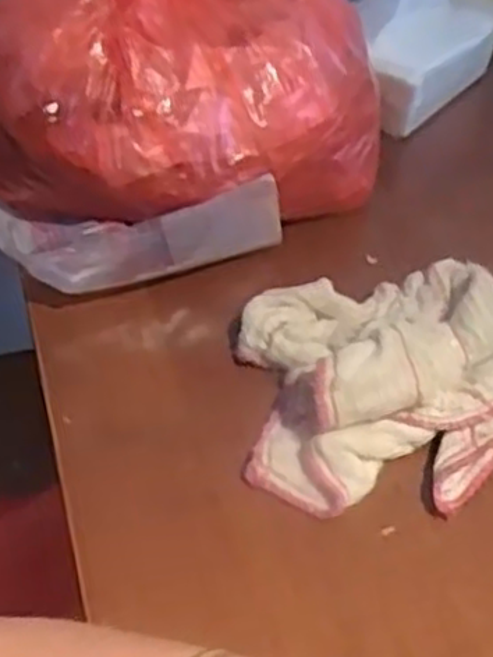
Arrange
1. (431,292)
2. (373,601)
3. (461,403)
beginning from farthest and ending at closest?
(431,292)
(461,403)
(373,601)

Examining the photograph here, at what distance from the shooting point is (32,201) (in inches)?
22.30

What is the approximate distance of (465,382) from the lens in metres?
0.469

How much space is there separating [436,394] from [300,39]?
214mm

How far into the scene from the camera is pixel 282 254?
1.904 feet

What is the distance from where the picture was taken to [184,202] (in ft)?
1.649

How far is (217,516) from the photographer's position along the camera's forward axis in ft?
1.406

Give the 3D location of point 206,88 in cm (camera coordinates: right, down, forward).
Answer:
(-2.1, -12.8, 49.3)

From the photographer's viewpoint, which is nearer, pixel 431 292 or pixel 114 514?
pixel 114 514

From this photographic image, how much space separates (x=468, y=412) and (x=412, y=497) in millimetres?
52

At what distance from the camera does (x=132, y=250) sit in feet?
1.682

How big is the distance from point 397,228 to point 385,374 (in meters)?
0.212

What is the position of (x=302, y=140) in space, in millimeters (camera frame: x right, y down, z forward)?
(32, -105, 514)

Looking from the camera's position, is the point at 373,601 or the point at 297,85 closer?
the point at 373,601

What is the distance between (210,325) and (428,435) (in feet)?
0.538

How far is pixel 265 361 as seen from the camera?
489 millimetres

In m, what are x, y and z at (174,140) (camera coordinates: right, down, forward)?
(-0.037, -0.099, 0.490)

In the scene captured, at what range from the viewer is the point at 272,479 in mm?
440

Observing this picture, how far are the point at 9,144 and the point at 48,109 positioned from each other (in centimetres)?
4.4

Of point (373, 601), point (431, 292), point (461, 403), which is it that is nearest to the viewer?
point (373, 601)

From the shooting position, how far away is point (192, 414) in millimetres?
471

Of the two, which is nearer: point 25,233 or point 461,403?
point 461,403

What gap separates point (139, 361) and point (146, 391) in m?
0.033
